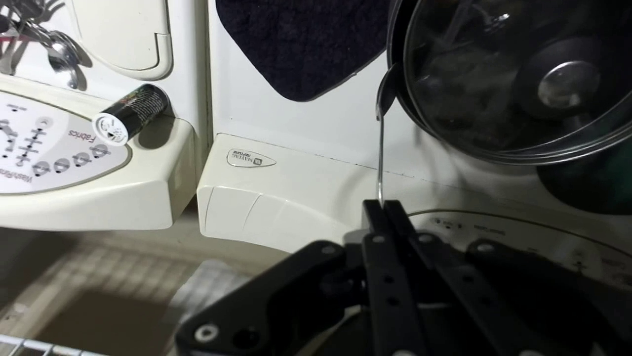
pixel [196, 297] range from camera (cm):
71.6
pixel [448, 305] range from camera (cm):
9.5
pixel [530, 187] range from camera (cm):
46.9
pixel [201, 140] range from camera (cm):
50.5
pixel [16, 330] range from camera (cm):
62.2
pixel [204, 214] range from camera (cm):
49.2
